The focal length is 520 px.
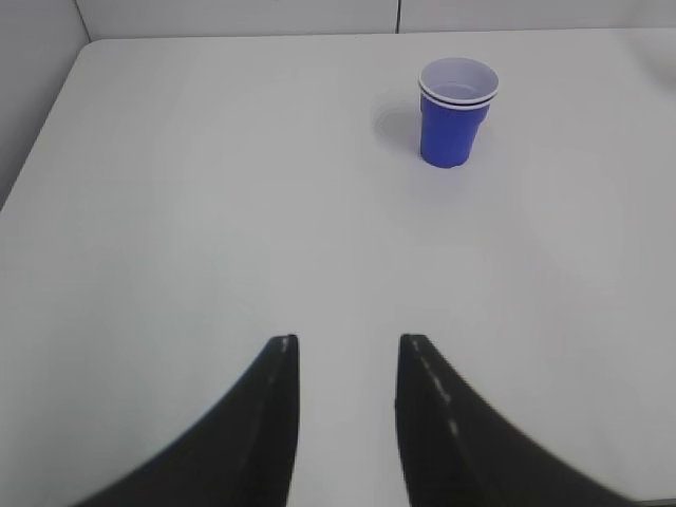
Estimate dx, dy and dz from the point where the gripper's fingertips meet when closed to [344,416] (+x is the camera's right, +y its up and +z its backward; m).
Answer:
(0.002, -0.092, -0.238)

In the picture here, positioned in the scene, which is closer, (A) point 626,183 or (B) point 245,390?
(B) point 245,390

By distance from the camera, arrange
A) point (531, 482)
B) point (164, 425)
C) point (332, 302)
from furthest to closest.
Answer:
point (332, 302) → point (164, 425) → point (531, 482)

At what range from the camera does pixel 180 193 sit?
500 mm

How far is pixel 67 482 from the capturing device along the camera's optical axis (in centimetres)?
33.0

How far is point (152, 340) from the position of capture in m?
0.395

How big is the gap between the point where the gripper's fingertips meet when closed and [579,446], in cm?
29.3

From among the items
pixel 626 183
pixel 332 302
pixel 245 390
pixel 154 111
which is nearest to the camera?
pixel 245 390

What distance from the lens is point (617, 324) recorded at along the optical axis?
1.330ft

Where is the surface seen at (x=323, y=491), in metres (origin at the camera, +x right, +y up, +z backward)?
(-0.009, -0.160, -0.327)

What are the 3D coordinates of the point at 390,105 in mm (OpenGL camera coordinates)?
(59, 150, -594)

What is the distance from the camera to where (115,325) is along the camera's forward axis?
0.404 meters

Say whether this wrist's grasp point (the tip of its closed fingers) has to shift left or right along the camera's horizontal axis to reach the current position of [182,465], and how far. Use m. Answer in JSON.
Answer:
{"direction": "left", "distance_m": 0.023}

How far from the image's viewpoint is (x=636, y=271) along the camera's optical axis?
439mm

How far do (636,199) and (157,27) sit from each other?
1.963 feet

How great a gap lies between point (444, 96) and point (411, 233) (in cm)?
12.5

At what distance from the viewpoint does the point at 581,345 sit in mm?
393

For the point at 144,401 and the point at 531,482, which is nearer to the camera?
the point at 531,482

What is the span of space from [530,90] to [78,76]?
536mm

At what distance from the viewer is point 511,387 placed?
14.64 inches

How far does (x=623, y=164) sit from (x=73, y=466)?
0.543m

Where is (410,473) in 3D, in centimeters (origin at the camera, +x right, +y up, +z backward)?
(1.4, -4.8, -10.5)

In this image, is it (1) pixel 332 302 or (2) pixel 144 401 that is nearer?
(2) pixel 144 401

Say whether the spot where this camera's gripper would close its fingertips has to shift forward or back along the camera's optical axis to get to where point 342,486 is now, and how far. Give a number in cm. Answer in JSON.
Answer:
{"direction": "forward", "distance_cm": 20.9}

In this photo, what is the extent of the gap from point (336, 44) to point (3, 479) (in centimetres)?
57.1

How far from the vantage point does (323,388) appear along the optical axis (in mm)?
371

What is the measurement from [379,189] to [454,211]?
7.5cm
